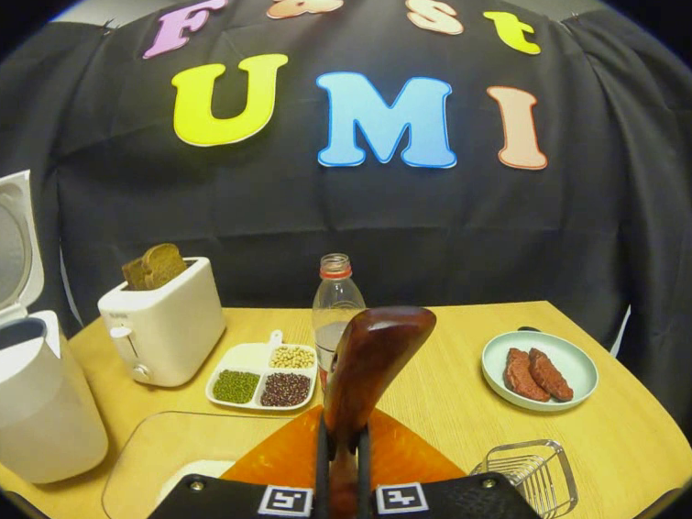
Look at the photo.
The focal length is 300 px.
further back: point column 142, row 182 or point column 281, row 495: point column 142, row 182
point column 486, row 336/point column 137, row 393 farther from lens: point column 486, row 336
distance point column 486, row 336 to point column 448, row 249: 305 mm
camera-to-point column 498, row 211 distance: 707 mm
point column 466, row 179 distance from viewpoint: 693 mm
